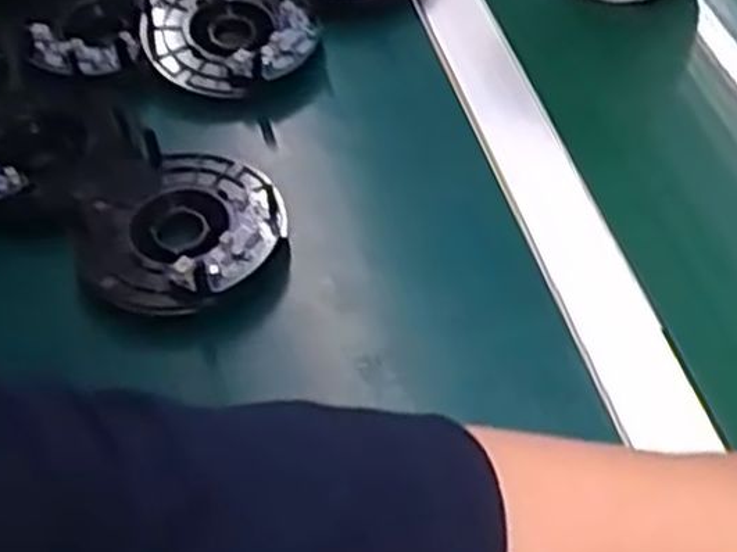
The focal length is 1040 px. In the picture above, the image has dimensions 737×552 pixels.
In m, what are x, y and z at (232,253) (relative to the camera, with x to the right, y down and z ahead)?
(-0.065, -0.011, 0.498)

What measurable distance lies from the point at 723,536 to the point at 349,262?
48.9 cm

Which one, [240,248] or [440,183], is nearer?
[240,248]

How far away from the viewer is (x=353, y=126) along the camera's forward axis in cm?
63.1

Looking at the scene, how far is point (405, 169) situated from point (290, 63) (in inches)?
4.58

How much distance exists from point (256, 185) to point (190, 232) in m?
0.042

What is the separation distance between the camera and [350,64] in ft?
2.093

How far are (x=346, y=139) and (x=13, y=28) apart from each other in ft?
0.665

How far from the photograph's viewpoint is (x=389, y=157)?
67.3 centimetres

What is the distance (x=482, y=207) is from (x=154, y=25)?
242mm

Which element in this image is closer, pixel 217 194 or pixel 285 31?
pixel 217 194

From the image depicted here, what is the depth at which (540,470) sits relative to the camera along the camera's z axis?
0.241 m

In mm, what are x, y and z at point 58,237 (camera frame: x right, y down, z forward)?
(-152, -19, 516)

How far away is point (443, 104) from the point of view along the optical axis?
662 mm

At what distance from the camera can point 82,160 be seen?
1.832ft

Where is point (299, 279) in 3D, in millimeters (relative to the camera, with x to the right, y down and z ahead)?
(-47, 2, 701)

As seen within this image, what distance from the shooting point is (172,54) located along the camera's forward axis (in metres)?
0.608

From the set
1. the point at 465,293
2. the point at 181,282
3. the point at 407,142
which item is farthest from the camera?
the point at 465,293

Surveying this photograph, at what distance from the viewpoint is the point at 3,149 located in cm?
56.6

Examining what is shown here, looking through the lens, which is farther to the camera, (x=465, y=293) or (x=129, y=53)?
(x=465, y=293)

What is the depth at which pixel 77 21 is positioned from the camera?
24.94 inches

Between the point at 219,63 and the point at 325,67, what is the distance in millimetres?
62

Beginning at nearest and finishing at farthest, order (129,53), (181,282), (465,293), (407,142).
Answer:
(181,282)
(129,53)
(407,142)
(465,293)
